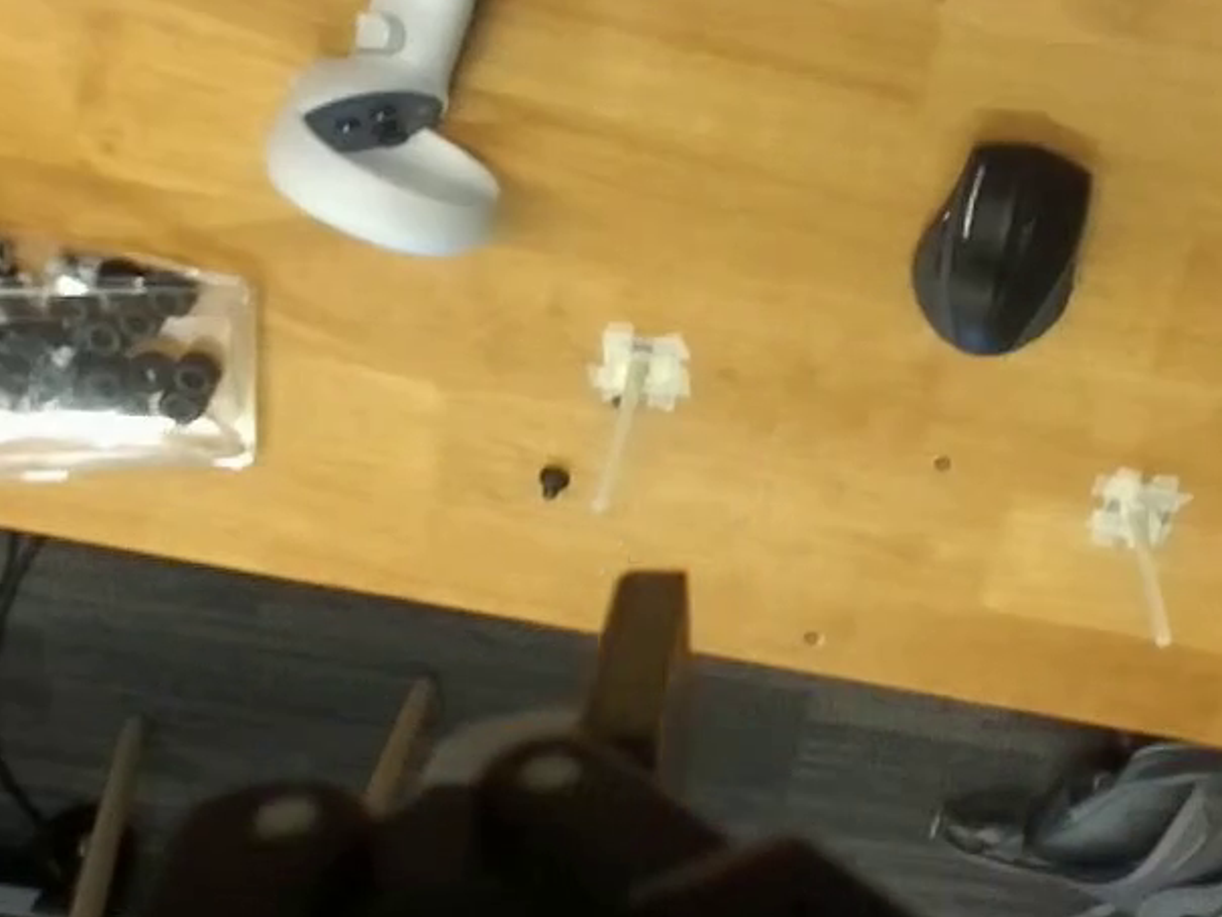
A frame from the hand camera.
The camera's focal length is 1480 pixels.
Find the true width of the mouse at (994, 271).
That'd be about 7 cm.
